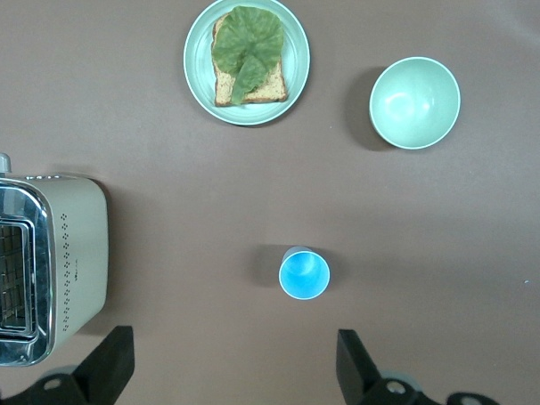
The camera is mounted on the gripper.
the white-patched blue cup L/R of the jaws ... right
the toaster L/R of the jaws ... left
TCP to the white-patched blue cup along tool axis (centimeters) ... 42.5
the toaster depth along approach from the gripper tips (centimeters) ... 27.2
